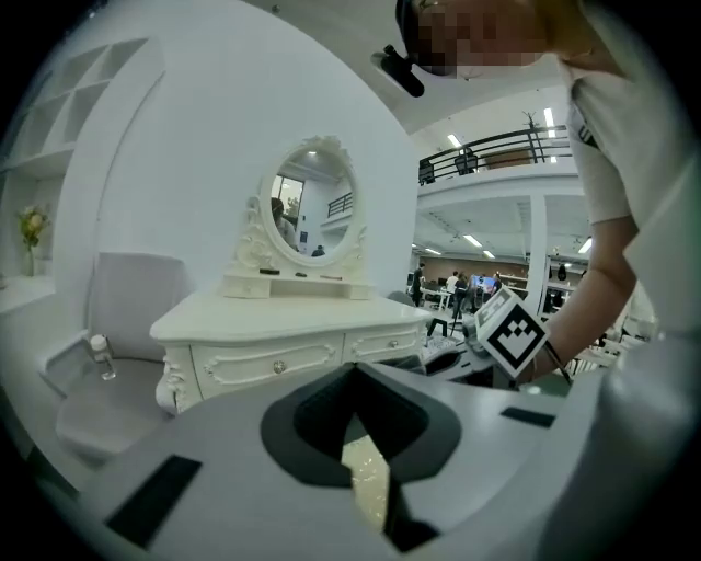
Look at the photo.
### distance camera the spot at pixel (307, 301)
A rough figure will do.
652 millimetres

### How far from the camera would you say the spot at pixel (348, 230) is? A rough figure will do.
890 millimetres

### Is the spot at pixel (459, 231) farther from the camera than the spot at pixel (369, 290)?
Yes

### Which one is closer to the lens, the spot at pixel (372, 237) or the spot at pixel (472, 350), in this image?
The spot at pixel (472, 350)

### Tell me the distance from the camera to the spot at pixel (279, 249). A rough figure will do.
689 millimetres

